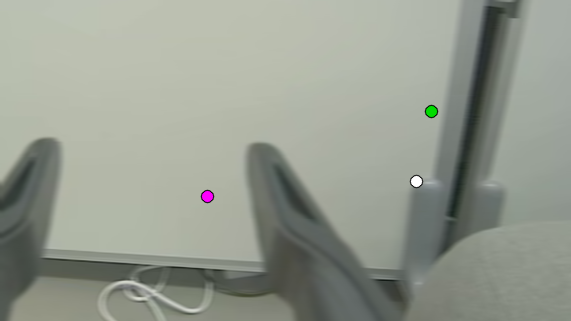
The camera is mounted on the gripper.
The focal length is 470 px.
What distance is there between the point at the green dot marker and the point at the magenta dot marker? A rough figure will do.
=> Straight-line distance, the point at the green dot marker to the point at the magenta dot marker: 13 in.
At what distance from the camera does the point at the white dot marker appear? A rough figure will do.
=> The scene depth at the point at the white dot marker is 30 in.
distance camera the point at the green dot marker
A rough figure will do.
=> The point at the green dot marker lies at roughly 28 in from the camera.
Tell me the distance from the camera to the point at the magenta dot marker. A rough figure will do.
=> In camera coordinates, the point at the magenta dot marker has a depth of 29 in.
